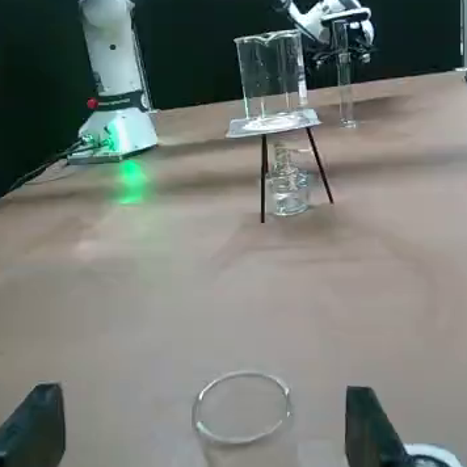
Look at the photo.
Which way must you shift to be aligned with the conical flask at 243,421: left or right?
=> right
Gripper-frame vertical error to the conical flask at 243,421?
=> down by 12.0 cm
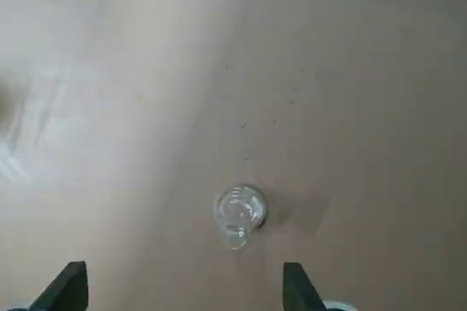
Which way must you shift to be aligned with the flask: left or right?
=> right
